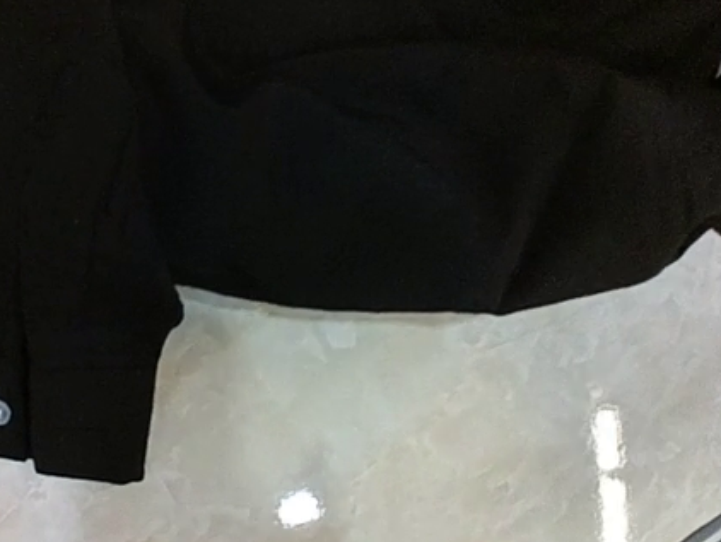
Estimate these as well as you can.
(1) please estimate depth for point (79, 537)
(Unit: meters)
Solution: About 0.206 m
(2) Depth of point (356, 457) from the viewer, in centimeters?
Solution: About 23.8 cm
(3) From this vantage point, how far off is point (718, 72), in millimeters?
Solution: About 292 mm
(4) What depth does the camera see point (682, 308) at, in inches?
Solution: About 11.3 in
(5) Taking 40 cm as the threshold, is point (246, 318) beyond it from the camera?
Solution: No
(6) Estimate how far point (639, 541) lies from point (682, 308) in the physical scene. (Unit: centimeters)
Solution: About 13.7 cm
